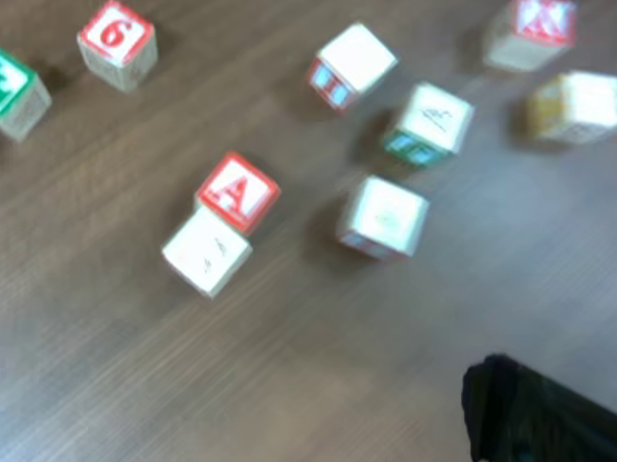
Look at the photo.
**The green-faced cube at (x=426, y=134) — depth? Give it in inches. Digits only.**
10.2

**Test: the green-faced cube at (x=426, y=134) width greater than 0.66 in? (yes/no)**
Yes

